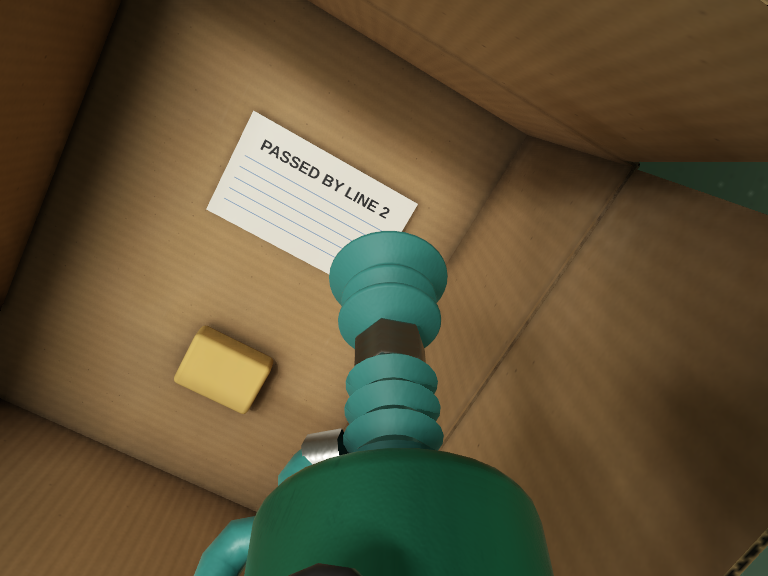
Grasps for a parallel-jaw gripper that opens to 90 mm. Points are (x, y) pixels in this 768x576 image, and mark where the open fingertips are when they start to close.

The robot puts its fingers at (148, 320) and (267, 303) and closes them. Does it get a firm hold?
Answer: No

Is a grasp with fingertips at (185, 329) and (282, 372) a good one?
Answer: Yes

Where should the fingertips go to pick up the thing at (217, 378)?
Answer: [[172, 341], [281, 385]]

